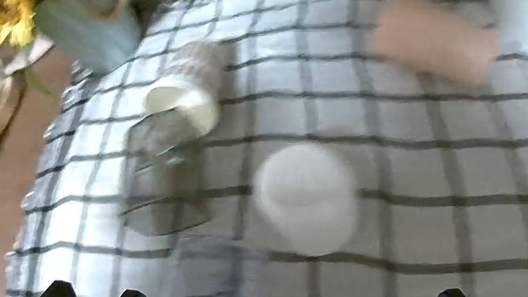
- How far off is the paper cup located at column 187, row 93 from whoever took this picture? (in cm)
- 27.6 cm.
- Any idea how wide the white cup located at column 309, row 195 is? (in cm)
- 8.3 cm.
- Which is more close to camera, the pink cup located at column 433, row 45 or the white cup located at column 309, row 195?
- The white cup.
